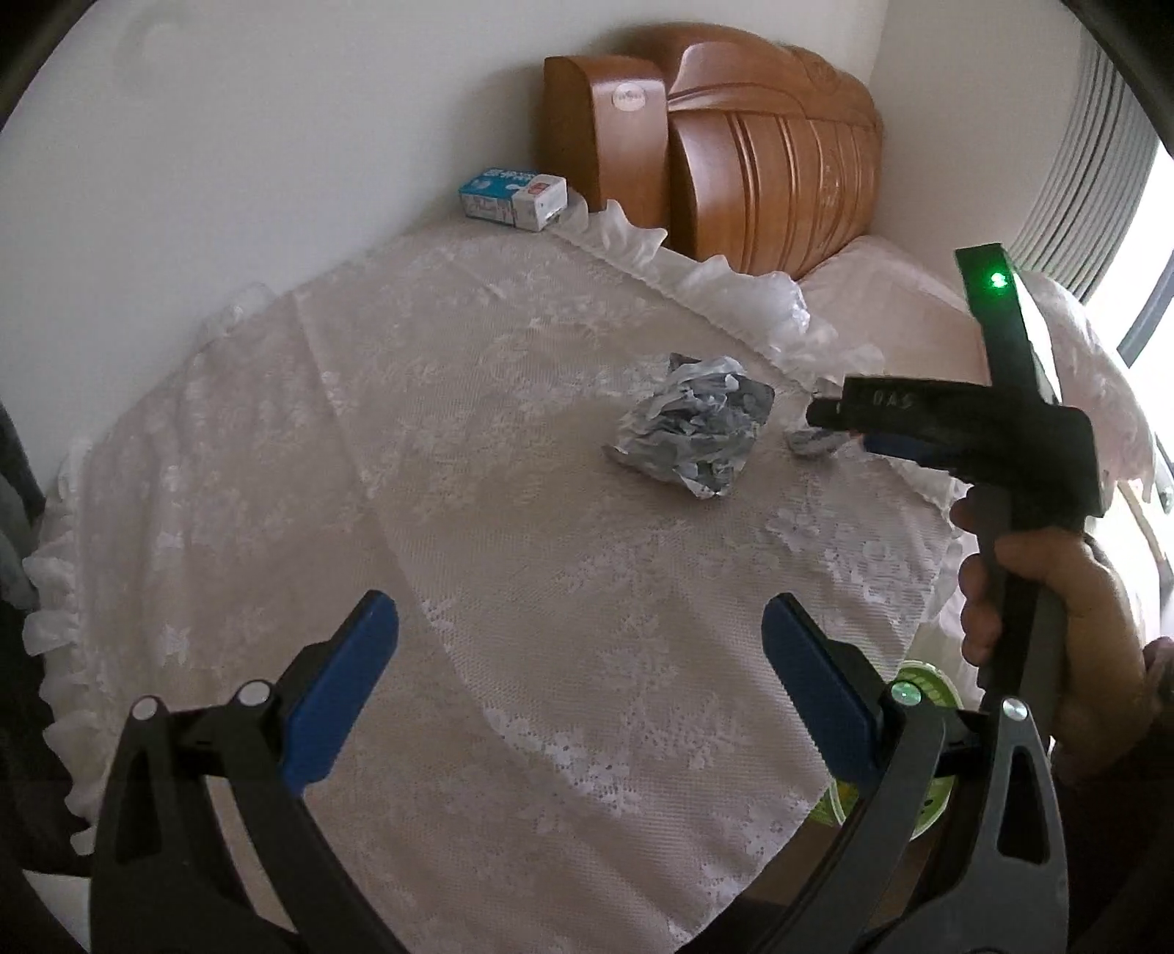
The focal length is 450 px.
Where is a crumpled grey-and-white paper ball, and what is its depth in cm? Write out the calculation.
Pixel: (690, 426)
Edge pixels: (663, 482), (725, 357)
Span in pixels = sqrt((725 - 663)^2 + (482 - 357)^2) = 140 px
True span ≈ 7.6 cm
Depth = focal length * true span / span in pixels = 450 * 7.6 / 140 = 24.4 cm
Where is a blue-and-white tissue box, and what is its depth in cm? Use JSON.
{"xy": [514, 195], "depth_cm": 39.2}
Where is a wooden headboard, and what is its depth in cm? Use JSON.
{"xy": [771, 147], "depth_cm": 56.2}
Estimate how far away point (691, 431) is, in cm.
23.1
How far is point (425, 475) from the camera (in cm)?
25.4
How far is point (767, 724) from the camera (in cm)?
18.1
